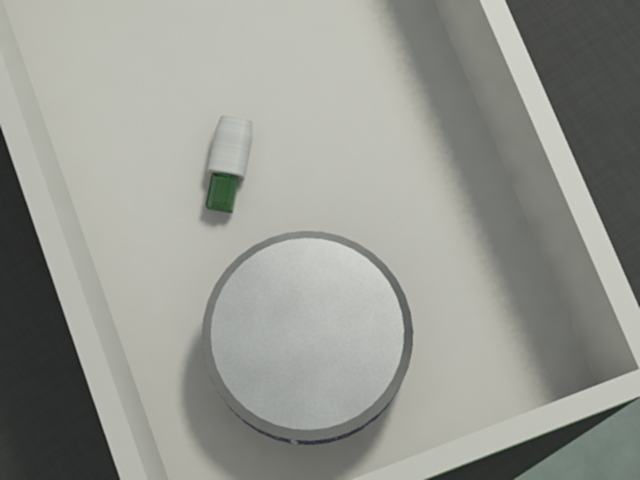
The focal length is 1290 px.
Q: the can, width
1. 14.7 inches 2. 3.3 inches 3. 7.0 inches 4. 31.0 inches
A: 2
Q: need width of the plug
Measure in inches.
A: 0.6 inches.
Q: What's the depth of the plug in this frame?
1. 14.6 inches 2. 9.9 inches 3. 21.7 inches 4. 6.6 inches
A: 3
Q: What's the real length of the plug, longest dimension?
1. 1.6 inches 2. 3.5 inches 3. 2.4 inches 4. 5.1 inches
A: 1
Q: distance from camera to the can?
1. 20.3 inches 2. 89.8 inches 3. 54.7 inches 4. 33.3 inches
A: 1
